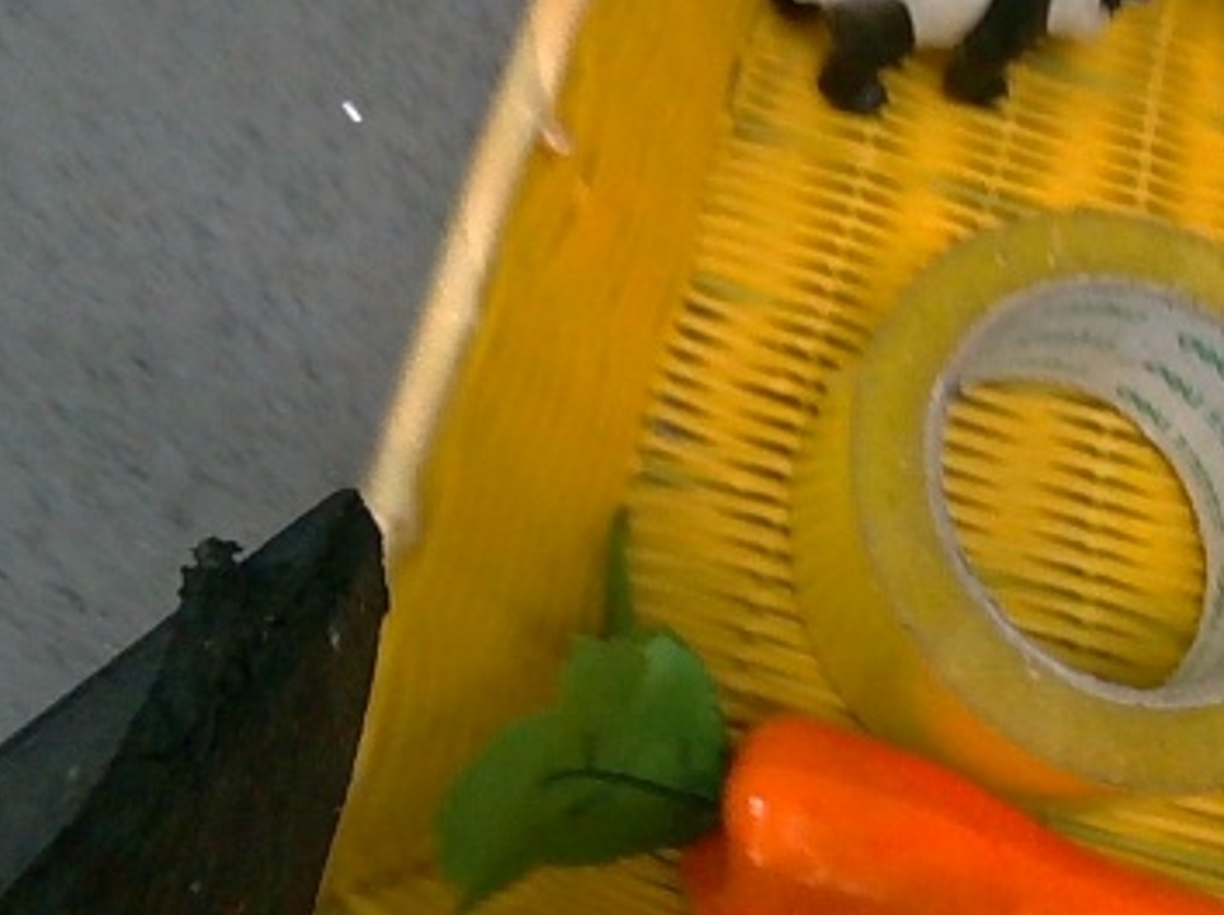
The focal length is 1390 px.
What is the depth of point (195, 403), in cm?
28.7
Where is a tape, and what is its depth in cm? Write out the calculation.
Location: (1132, 313)
Opposite edges: (1078, 216), (1119, 790)
Span in pixels = sqrt((1119 - 1078)**2 + (790 - 216)**2) = 575 px
True span ~ 10.7 cm
Distance from the camera = focal length * true span / span in pixels = 1390 * 10.7 / 575 = 25.9 cm
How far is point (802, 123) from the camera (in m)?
0.335
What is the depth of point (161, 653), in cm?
7.9
